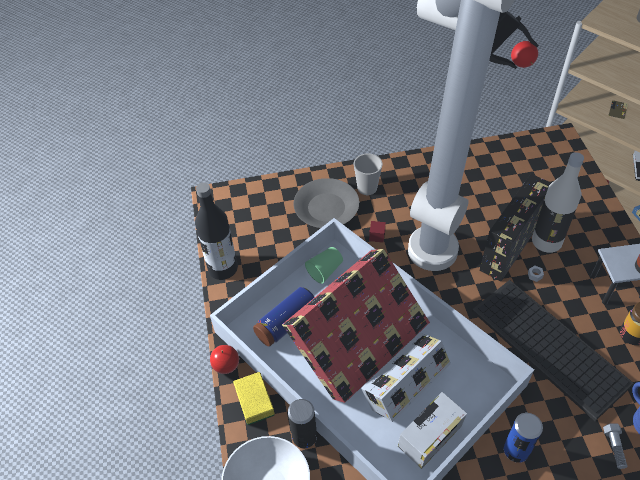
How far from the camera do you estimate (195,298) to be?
2717mm

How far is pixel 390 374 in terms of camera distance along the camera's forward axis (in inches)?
58.79

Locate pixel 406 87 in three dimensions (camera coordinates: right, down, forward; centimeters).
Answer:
(42.1, -74.1, 342.5)

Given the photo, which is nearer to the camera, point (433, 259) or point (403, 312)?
point (403, 312)

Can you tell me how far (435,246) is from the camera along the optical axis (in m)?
1.707

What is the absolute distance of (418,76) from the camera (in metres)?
3.472

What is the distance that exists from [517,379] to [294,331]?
0.509m

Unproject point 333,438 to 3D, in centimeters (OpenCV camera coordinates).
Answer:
(2.8, 40.6, 144.2)

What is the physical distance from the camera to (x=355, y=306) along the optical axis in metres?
1.524

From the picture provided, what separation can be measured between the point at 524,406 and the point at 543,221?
0.455 m

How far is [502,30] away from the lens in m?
1.584

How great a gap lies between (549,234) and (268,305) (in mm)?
705

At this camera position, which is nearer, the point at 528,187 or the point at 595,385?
the point at 595,385

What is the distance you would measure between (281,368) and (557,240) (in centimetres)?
74.4

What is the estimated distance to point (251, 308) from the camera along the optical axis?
1697 millimetres

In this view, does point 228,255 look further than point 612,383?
Yes

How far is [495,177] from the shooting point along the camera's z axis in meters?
1.932

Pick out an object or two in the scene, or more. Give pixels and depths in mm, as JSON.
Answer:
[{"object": "keyboard", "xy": [553, 349], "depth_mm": 1585}, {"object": "can", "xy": [302, 423], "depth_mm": 1379}]
